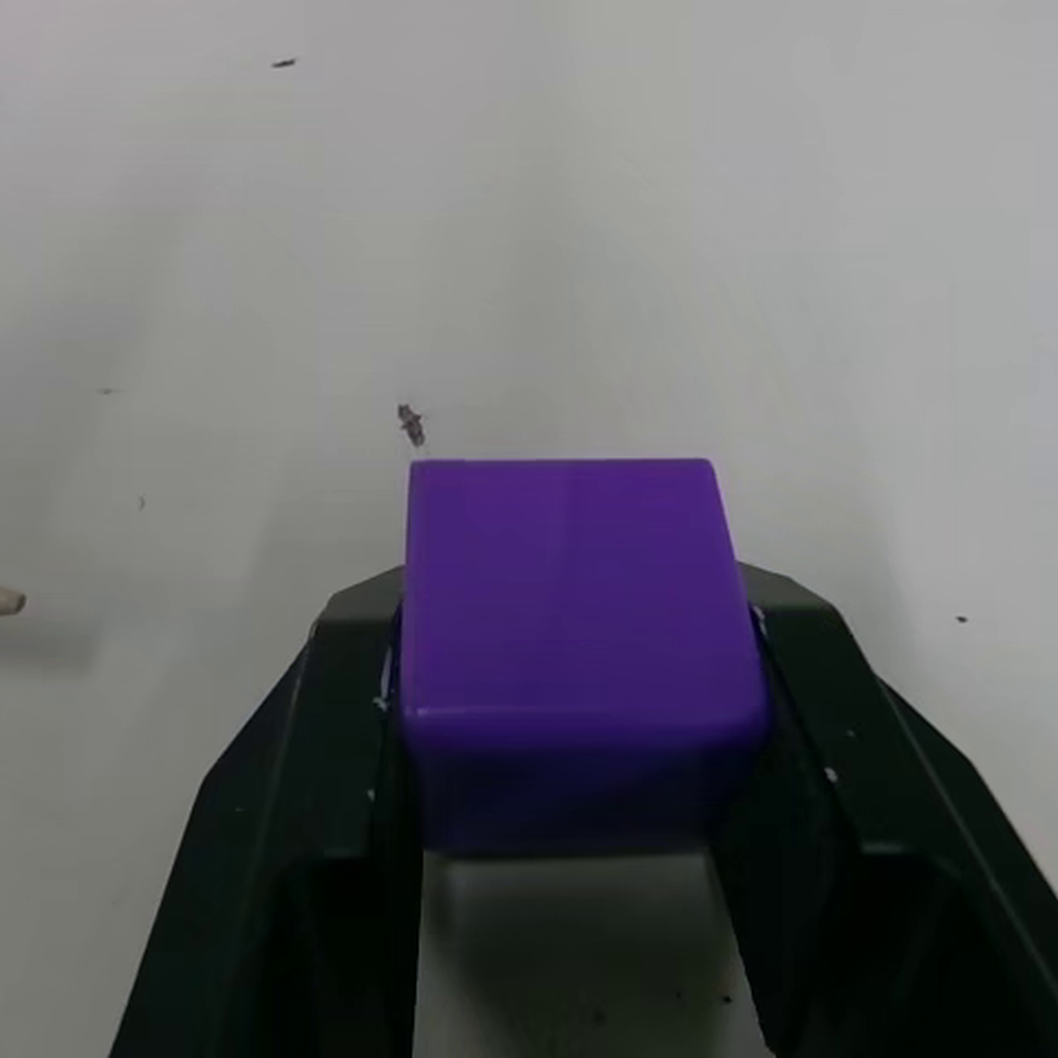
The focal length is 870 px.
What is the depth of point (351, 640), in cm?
7.0
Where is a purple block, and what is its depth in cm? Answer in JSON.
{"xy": [585, 706], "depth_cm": 6.6}
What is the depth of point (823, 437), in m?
0.119
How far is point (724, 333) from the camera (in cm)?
13.0
